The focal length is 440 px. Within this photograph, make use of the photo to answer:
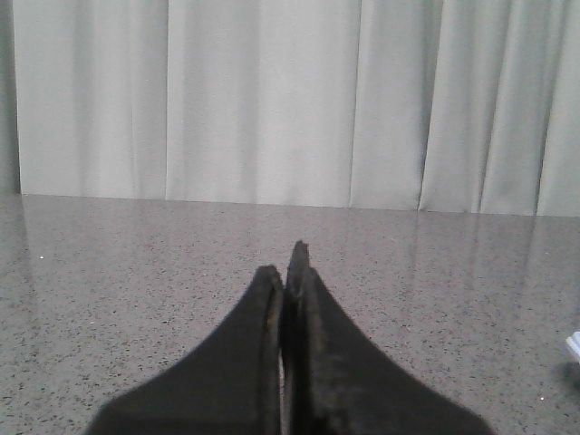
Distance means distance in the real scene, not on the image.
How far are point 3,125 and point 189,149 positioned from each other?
315 mm

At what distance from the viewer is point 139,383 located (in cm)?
28.7

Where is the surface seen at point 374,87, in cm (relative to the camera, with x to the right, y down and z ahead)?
(13.6, -17.8, 72.1)

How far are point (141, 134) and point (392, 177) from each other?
430mm

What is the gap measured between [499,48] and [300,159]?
357 millimetres

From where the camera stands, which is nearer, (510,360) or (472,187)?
(510,360)

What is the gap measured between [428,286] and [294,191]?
1.173 feet

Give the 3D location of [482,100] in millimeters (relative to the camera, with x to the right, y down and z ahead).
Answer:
(308, -156, 719)

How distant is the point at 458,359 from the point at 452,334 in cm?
3.7

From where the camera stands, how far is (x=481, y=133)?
73.2 centimetres

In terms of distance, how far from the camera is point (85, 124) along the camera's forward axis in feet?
2.460

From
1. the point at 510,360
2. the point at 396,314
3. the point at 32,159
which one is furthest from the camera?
the point at 32,159

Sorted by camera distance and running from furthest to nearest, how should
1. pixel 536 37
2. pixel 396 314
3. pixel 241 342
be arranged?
pixel 536 37 > pixel 396 314 > pixel 241 342

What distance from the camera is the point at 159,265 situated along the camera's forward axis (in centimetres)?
48.7

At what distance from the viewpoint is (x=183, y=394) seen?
0.198ft

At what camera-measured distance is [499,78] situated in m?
0.710

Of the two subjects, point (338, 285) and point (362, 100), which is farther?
point (362, 100)

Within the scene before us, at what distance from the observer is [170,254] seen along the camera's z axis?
51.9cm

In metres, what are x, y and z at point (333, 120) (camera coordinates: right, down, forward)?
(0.071, -0.126, 0.735)

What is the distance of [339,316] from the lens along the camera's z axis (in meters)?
0.092

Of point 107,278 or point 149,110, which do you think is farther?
point 149,110

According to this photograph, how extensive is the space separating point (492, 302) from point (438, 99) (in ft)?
1.288

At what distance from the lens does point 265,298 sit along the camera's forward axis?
9.9cm
